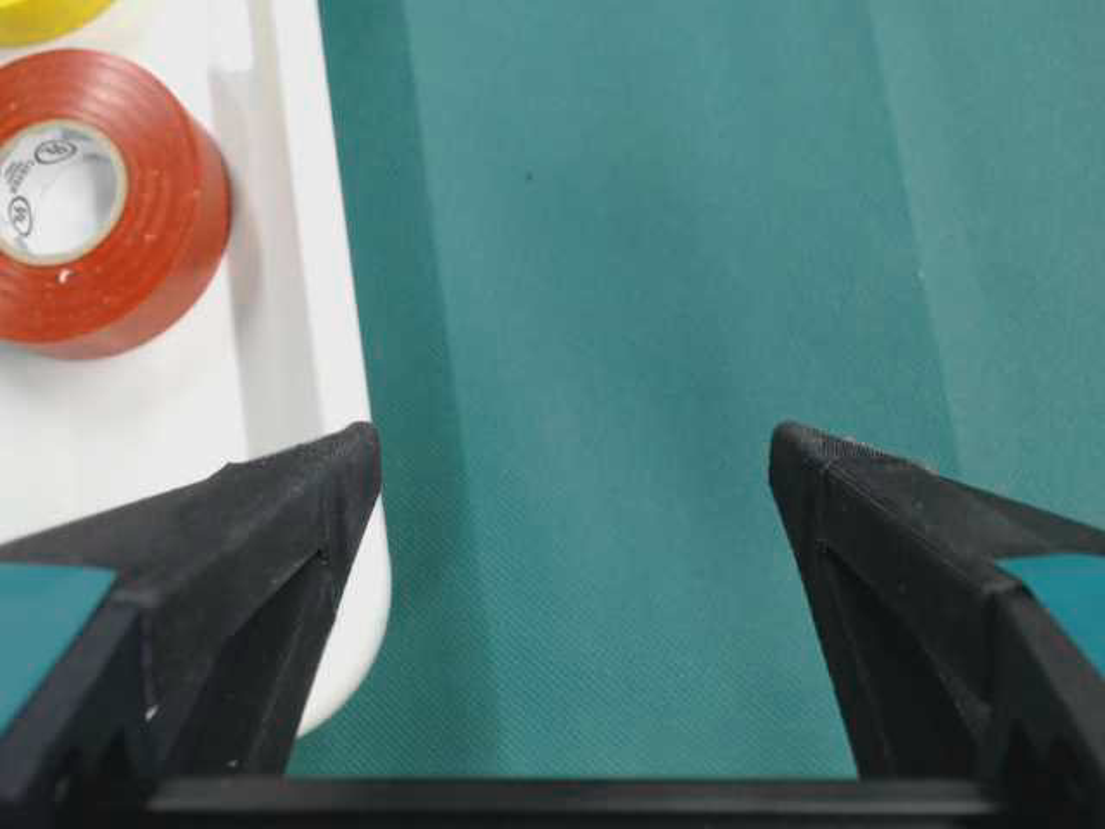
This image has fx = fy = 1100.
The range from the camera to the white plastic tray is 270 mm.
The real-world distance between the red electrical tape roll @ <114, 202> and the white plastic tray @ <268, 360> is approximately 51 mm.
